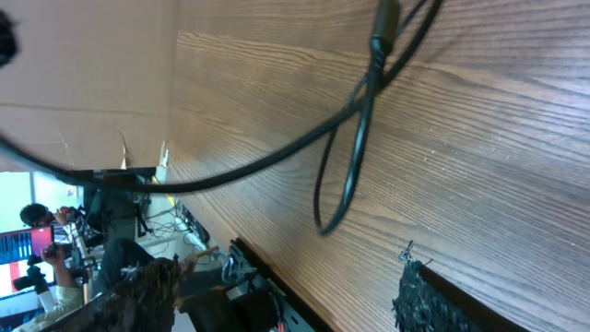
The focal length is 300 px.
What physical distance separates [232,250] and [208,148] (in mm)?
232

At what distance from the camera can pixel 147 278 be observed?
0.075 metres

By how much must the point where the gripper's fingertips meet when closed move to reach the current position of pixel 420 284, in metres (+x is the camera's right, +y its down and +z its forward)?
(0.035, -0.002, -0.014)

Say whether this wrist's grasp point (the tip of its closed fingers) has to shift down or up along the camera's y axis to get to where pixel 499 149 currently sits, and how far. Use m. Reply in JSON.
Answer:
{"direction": "up", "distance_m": 0.048}

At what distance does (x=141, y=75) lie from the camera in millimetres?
754

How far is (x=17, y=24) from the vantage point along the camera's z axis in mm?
598

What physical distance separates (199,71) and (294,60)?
31.8cm

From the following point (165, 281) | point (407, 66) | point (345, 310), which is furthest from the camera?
point (345, 310)

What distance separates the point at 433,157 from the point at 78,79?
765mm

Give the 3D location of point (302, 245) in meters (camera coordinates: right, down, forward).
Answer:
(0.016, 0.124, 0.457)

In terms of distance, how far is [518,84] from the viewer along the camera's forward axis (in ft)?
0.820

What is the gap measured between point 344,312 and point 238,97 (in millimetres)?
404

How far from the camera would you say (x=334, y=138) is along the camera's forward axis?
399 mm

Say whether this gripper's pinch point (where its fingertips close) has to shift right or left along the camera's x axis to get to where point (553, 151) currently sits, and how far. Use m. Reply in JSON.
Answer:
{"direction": "right", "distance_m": 0.208}

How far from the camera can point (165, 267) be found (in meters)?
0.085

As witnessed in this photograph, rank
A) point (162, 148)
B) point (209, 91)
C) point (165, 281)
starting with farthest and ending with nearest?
1. point (162, 148)
2. point (209, 91)
3. point (165, 281)

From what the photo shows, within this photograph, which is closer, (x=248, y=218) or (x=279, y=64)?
(x=279, y=64)

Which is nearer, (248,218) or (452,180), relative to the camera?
(452,180)

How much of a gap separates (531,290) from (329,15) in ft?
1.216

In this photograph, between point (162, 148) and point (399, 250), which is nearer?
point (399, 250)

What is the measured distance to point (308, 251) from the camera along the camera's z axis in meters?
0.450

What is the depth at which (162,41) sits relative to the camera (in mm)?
758

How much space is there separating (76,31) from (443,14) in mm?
738

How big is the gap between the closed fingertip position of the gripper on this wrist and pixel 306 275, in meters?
0.384

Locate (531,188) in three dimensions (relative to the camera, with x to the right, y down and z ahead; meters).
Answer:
(0.200, 0.020, 0.247)

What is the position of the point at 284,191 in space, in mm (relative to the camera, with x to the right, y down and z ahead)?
(-13, 43, 482)

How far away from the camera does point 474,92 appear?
0.274 metres
